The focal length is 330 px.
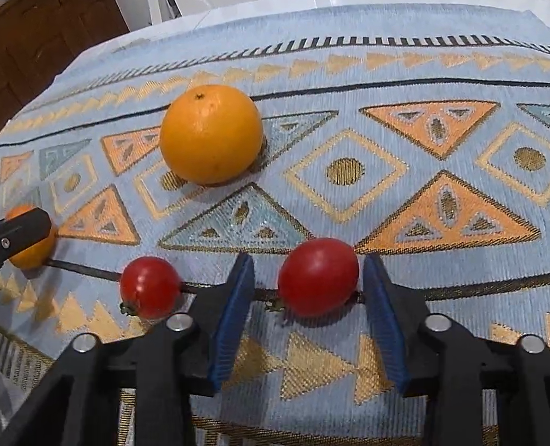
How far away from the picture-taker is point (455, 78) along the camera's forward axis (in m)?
0.172

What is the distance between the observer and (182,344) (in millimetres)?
76

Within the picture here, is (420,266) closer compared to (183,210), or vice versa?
(420,266)

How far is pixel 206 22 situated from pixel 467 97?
34.5 cm

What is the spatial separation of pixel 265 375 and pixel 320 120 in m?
0.139

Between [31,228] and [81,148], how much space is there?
10.9 centimetres

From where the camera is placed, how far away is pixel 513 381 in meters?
0.057

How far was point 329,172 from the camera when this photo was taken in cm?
16.4

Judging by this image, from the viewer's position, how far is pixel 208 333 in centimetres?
8.1

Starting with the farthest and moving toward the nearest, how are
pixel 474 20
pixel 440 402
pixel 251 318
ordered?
pixel 474 20, pixel 251 318, pixel 440 402

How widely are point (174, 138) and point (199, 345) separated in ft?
0.363

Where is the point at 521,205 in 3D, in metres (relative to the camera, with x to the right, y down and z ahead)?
(0.116, -0.005, 0.123)

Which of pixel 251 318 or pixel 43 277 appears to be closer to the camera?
pixel 251 318

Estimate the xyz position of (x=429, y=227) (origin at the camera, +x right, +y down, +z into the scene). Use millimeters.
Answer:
(68, 3, 134)

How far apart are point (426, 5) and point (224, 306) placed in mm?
354

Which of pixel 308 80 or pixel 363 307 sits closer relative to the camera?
pixel 363 307

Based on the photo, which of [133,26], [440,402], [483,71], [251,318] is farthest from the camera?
[133,26]

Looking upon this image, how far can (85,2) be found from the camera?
1127mm

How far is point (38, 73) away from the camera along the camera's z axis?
100.6 centimetres

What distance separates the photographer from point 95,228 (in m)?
0.187

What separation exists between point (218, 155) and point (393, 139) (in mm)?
92

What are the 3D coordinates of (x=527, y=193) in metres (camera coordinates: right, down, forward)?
(0.121, -0.010, 0.124)

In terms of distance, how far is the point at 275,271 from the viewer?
14.5 centimetres
